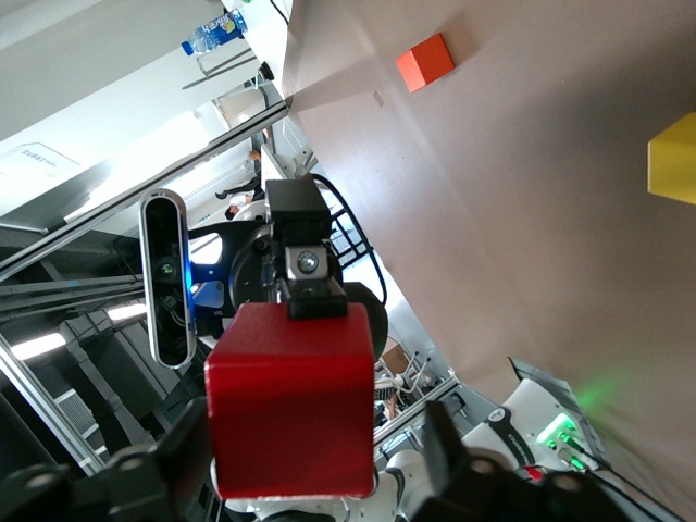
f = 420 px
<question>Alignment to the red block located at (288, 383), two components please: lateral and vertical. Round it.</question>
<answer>left: 1 centimetre, up: 3 centimetres</answer>
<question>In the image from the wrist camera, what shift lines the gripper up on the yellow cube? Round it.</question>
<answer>right: 25 centimetres, up: 13 centimetres</answer>
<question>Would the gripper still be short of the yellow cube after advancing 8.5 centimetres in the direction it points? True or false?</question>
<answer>true</answer>
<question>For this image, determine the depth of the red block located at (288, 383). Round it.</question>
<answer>13 centimetres</answer>
